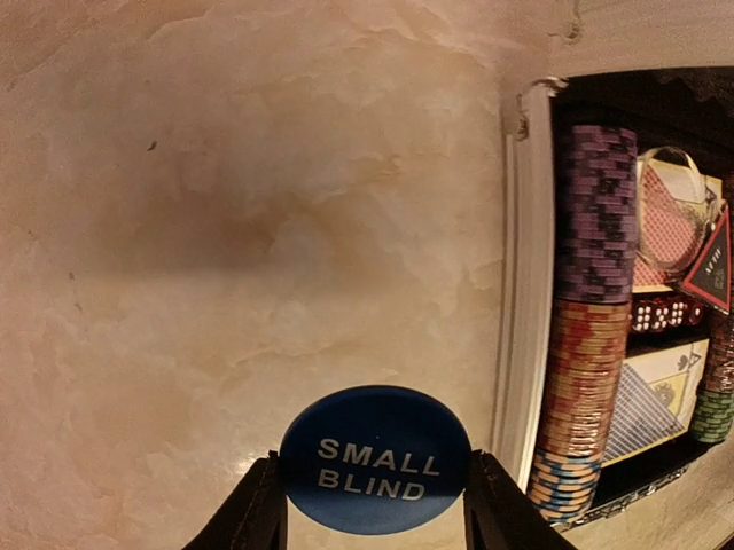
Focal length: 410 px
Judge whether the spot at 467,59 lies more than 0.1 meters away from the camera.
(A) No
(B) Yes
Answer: B
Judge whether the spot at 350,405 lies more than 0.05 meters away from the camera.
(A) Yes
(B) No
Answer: A
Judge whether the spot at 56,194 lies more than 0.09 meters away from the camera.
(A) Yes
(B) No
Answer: A
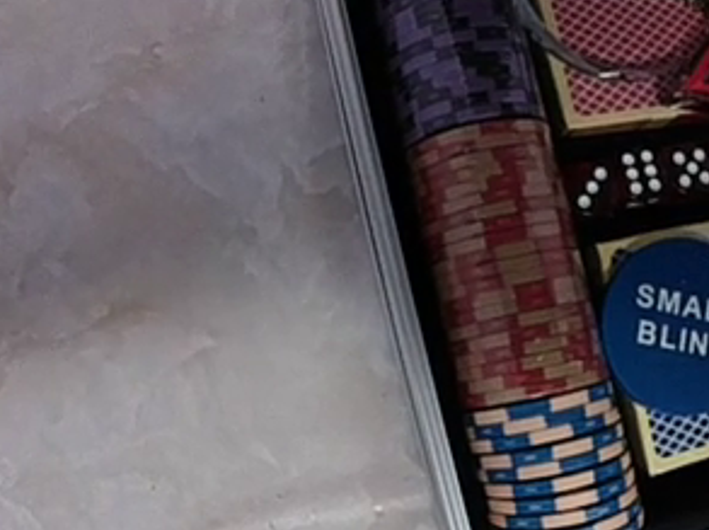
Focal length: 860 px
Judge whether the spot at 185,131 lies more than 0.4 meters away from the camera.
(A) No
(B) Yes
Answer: A
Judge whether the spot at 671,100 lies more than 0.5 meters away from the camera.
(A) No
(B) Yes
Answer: A
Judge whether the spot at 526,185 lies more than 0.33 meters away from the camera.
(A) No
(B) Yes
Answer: A
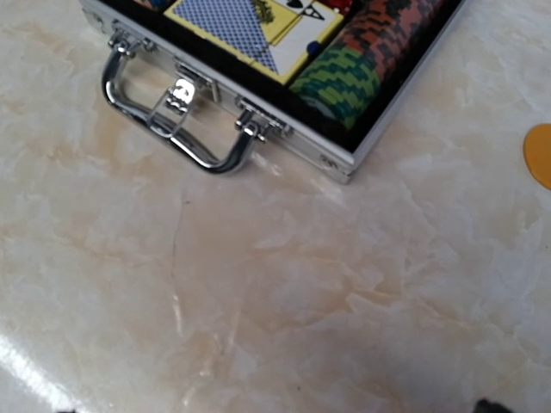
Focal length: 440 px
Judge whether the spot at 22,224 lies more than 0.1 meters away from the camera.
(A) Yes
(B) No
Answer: A
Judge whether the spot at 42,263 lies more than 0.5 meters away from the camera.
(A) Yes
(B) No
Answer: B
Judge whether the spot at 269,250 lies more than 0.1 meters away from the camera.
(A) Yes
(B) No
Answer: A
